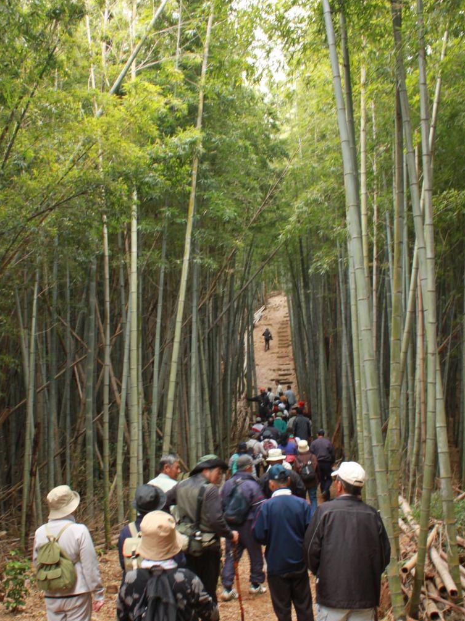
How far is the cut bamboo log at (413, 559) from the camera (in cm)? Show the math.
Edges: (437, 526), (402, 572)
Physical size ≈ 38.8 cm
Apparent size = √((437 − 402)² + (572 − 526)²) = 58 px
Focal length ≈ 680 px
Depth = focal length × physical size ÷ apparent size = 680 × 38.8 ÷ 58 = 454.9 cm
